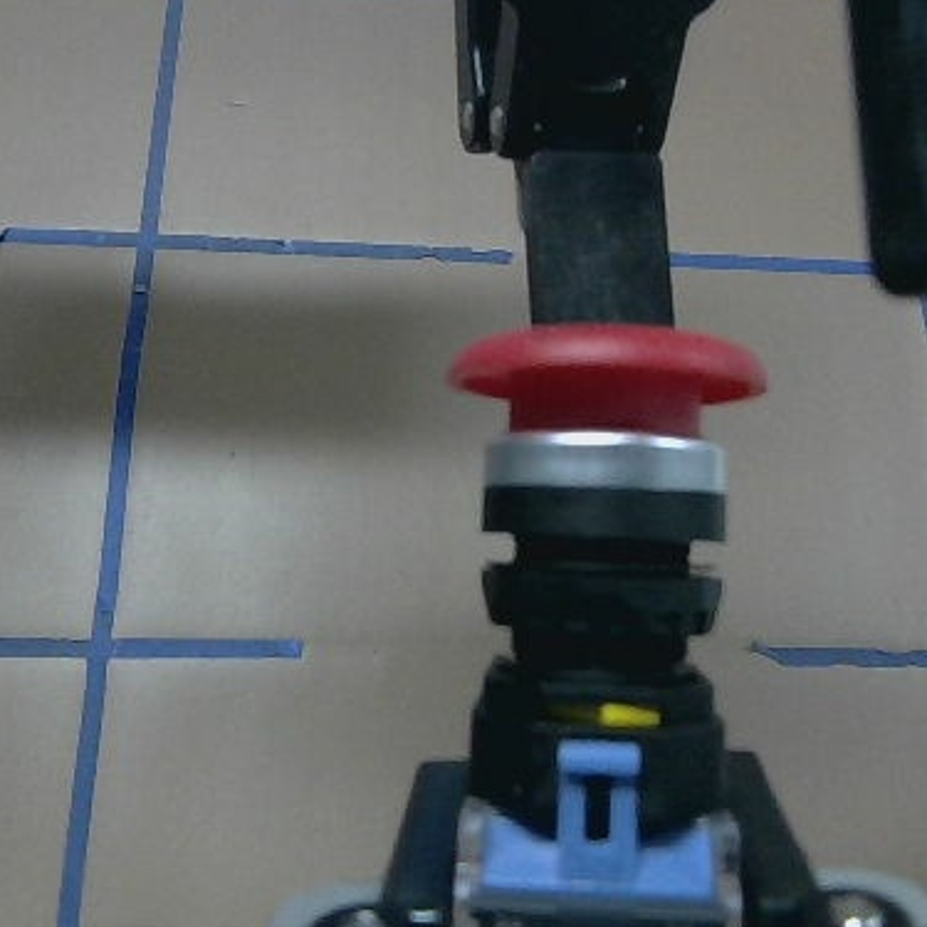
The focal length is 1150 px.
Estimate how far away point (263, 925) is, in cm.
54.0
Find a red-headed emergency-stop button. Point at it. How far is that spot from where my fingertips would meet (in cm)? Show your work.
Where the fingertips would meet: at (581, 827), depth: about 16.0 cm
Red-headed emergency-stop button: at (621, 376), depth: about 14.4 cm
Ahead = object depth - fingertip depth = 14.4 - 16.0 = -1.6 cm
Right of the fingertips: about 0.4 cm
Down from the fingertips: about -6.2 cm
Distance = sqrt(ahead^2 + right^2 + down^2) = sqrt((-1.6)^2 + 0.4^2 + (-6.2)^2) = 6.4 cm
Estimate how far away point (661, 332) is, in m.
0.146
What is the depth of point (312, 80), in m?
0.736
